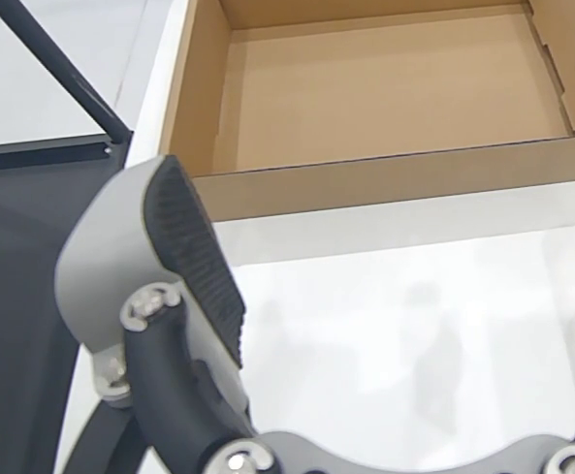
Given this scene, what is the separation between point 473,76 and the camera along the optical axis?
0.358 metres

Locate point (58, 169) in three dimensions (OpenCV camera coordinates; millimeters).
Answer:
(-255, -77, 565)

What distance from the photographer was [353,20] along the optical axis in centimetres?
40.1

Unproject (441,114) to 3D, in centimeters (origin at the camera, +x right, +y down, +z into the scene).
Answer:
(12.1, -9.6, 34.9)

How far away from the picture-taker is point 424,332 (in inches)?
11.43

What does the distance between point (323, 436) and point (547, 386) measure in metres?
0.134

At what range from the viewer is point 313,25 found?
402 millimetres

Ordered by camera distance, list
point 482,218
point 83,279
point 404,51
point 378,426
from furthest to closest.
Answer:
1. point 404,51
2. point 482,218
3. point 378,426
4. point 83,279

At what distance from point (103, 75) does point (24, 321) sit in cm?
65.5

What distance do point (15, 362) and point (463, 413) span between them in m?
0.395

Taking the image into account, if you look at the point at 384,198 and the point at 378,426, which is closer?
the point at 378,426

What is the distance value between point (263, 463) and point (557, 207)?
1.008 feet

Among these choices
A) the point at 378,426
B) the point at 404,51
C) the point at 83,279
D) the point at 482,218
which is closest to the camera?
the point at 83,279

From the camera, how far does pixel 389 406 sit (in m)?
0.278

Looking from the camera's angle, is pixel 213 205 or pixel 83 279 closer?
pixel 83 279

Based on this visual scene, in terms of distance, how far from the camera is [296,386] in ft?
0.959

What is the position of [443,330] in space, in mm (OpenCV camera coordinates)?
(97, 59, 288)

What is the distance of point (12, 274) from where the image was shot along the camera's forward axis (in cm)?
51.7

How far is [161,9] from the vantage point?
1.051 metres

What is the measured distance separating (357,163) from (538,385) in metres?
0.170

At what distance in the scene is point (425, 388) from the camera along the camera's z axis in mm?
278

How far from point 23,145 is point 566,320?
58.0 centimetres

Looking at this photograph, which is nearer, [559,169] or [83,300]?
[83,300]
